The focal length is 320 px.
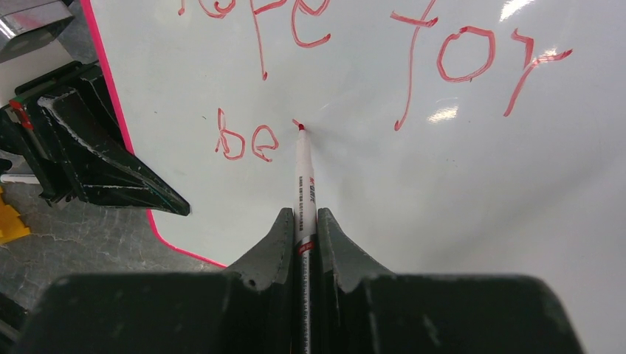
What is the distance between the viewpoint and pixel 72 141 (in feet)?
0.717

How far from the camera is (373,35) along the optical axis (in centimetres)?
14.2

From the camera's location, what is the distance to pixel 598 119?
0.453 feet

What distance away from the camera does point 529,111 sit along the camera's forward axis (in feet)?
0.472

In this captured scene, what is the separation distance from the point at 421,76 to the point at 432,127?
0.028 meters

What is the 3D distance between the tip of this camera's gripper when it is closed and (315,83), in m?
0.068

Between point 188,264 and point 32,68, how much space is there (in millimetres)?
217

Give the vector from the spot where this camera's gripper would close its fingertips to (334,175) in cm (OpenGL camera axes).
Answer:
(1.5, 1.9, -5.1)

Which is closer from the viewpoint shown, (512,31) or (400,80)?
(512,31)

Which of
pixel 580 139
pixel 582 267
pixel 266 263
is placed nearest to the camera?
pixel 266 263

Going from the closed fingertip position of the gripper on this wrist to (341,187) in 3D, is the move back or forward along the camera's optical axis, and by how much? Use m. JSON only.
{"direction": "forward", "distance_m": 0.056}

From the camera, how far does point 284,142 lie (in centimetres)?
19.5

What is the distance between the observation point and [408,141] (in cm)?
17.1

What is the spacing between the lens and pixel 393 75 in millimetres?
151

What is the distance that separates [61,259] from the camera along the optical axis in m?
0.347

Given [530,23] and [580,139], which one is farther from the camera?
[580,139]

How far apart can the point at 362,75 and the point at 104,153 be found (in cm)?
18.9

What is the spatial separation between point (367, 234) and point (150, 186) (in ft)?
0.563

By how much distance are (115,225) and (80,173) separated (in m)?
0.128

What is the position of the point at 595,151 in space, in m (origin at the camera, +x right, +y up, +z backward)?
(0.132, 0.012, -0.147)

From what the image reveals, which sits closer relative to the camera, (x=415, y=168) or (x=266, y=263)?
(x=266, y=263)

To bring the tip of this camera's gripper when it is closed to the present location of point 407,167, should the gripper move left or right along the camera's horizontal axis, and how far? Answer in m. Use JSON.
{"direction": "right", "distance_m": 0.056}

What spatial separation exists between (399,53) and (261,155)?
10.5 centimetres

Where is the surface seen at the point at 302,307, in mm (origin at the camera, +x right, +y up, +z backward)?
(-3, -39, -96)

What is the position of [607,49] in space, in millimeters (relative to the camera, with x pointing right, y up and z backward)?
(114, 50, -122)

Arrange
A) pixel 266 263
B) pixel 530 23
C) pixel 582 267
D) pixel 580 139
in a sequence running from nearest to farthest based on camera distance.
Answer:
pixel 266 263 < pixel 530 23 < pixel 580 139 < pixel 582 267

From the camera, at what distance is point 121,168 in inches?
9.23
